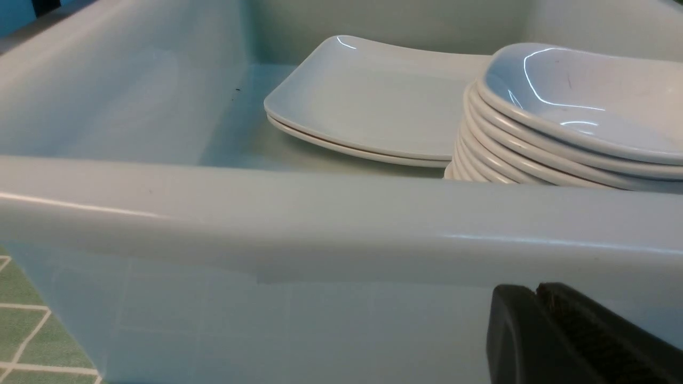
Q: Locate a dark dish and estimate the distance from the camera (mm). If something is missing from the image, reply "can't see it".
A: can't see it
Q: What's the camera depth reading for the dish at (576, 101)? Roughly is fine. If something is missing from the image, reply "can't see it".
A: About 261 mm from the camera.
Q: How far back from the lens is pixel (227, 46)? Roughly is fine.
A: The depth is 488 mm.
